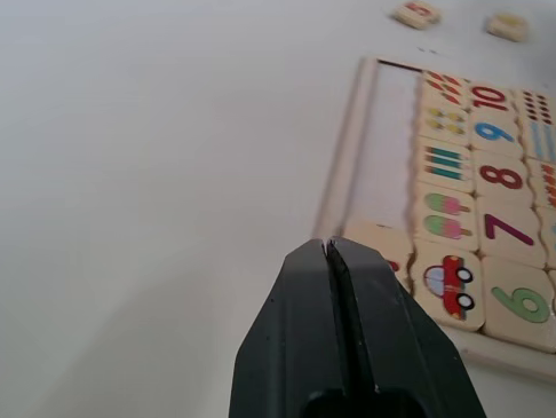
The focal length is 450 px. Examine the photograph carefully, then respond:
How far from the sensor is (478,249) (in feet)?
0.608

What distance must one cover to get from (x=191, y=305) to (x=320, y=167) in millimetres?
92

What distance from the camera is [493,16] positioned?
35.1 centimetres

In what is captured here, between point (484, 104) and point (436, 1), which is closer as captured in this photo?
point (484, 104)

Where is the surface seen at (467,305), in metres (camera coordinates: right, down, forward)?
(0.070, 0.036, 0.165)

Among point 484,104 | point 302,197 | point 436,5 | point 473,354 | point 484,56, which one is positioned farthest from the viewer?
point 436,5

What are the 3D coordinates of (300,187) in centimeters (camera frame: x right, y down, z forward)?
(1.0, -1.0, 20.4)

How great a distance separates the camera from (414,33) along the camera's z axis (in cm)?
32.6

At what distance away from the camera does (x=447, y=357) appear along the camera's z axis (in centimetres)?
6.5

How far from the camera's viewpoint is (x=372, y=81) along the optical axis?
0.888 ft

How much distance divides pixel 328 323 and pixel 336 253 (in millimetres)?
22

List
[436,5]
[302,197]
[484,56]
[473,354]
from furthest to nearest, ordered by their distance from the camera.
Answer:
[436,5] → [484,56] → [302,197] → [473,354]

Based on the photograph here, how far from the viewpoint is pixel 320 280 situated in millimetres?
77

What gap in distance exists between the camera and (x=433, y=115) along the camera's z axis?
0.815 feet

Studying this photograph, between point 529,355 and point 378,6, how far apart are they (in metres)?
0.288

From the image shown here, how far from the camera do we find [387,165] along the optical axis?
21.8 centimetres

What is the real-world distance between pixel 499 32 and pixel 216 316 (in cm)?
31.6

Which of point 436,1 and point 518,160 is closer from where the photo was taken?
point 518,160

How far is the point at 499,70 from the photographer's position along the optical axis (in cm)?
30.5

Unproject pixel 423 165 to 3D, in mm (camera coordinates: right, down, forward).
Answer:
(71, -21, 218)

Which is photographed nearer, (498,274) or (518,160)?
(498,274)

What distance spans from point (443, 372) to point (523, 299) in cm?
12.9

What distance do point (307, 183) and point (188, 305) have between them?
0.260ft
